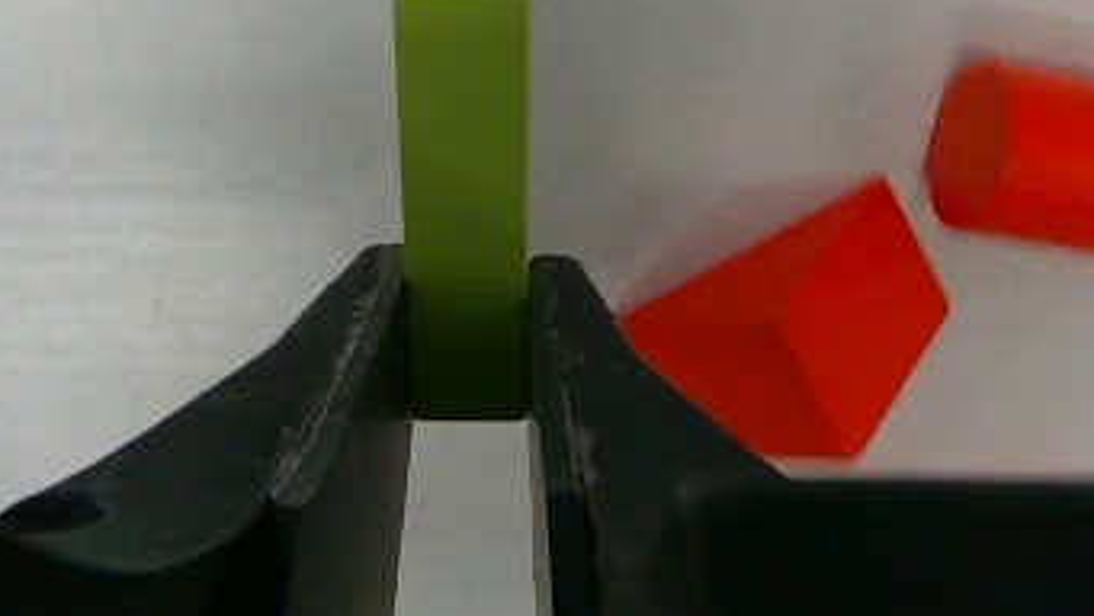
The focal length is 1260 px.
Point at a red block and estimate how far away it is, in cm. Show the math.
Location: (794, 341)
Edges: (752, 247), (860, 451)
Apparent size = √((860 − 752)² + (451 − 247)²) = 231 px
Physical size ≈ 3.3 cm
Depth = focal length × physical size ÷ apparent size = 1260 × 3.3 ÷ 231 = 18.0 cm
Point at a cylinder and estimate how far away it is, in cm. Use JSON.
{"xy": [1057, 158], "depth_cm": 16.9}
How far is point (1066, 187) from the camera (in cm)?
17.0
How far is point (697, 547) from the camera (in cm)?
3.4
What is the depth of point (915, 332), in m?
0.184
